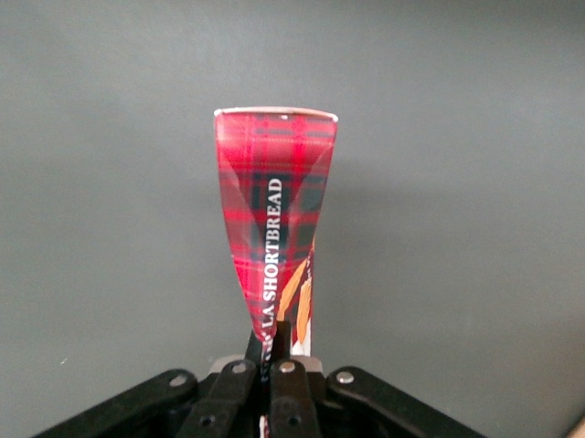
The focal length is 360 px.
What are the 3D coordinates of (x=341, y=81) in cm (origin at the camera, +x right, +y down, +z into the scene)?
(5.6, -17.2, 42.8)

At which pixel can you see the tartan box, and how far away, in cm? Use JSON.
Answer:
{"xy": [275, 210], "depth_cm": 11.3}

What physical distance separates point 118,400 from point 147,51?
1.365 ft

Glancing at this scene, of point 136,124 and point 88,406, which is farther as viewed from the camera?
point 88,406

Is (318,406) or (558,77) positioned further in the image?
(558,77)

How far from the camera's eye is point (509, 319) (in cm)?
53.4

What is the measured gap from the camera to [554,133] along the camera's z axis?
18.01 inches

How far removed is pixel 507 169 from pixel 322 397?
47.0 cm

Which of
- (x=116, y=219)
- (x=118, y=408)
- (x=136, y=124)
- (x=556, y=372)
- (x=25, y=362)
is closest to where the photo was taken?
(x=118, y=408)

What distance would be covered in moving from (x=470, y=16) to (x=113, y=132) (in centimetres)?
44.8

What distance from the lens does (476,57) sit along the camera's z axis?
427mm

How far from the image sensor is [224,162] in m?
0.11

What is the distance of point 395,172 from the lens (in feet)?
1.52

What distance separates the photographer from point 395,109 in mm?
440

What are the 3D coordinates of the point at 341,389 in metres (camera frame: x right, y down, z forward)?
(0.014, 0.049, 0.104)

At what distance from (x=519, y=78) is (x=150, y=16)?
44.6 centimetres

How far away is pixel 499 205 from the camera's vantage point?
0.48 metres

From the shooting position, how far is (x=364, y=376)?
0.358ft
